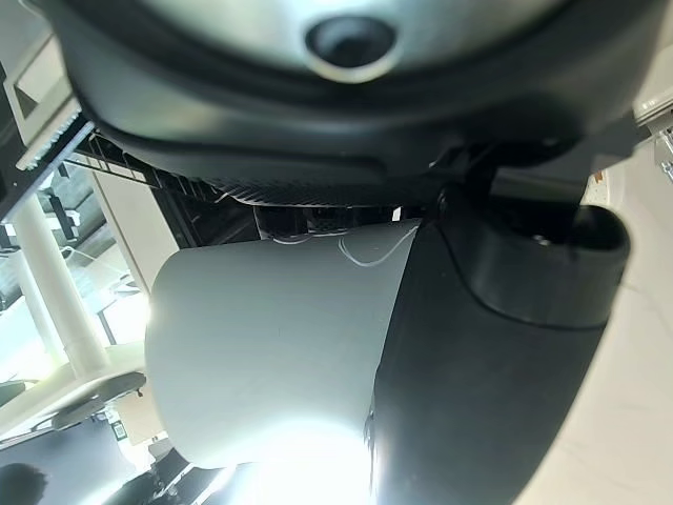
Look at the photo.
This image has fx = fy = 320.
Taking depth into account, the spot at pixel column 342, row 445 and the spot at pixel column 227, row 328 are 4.8 cm apart.
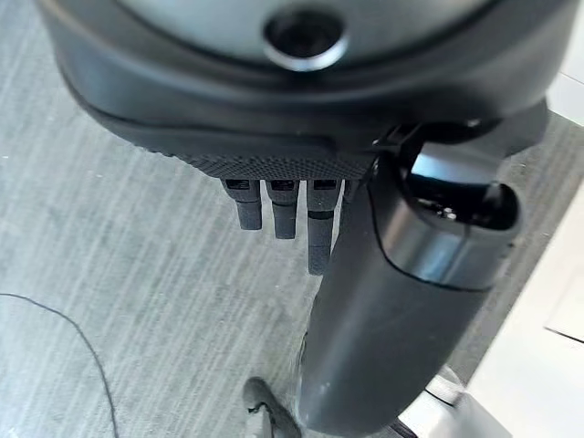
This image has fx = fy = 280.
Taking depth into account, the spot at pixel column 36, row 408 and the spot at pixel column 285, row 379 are 63.7 cm apart.
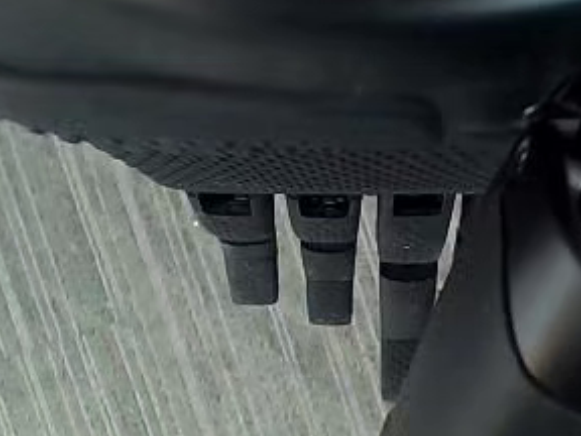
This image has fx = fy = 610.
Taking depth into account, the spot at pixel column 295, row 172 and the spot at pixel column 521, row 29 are 4.1 cm apart.
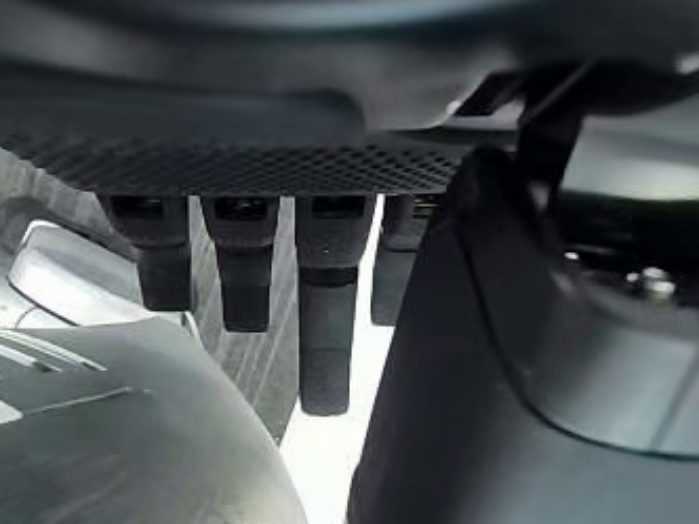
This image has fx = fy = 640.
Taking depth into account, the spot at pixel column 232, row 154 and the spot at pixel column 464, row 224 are 3.5 cm apart.
